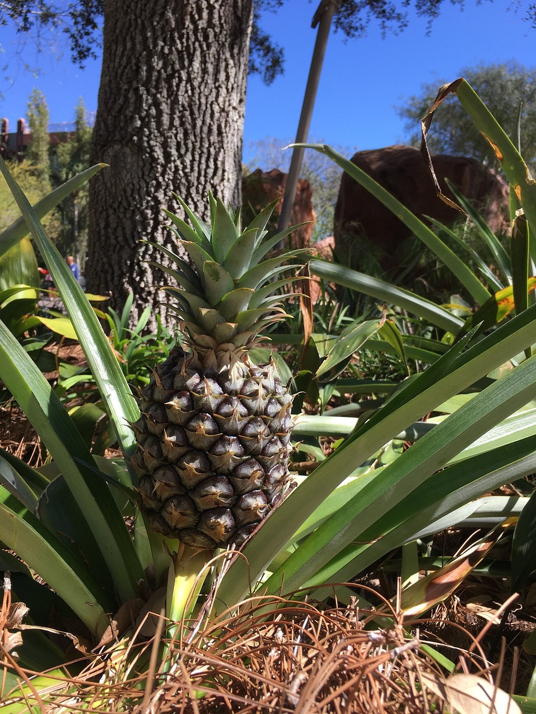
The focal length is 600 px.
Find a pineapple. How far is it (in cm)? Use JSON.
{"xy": [215, 390], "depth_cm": 43.7}
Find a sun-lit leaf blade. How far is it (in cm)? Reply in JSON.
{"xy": [406, 219], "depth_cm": 72.6}
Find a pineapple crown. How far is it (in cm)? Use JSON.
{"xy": [226, 276], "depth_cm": 44.3}
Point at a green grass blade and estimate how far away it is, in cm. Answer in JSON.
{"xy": [387, 294], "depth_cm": 71.1}
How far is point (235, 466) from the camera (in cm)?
43.6
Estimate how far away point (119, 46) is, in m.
0.982
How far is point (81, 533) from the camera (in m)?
0.466
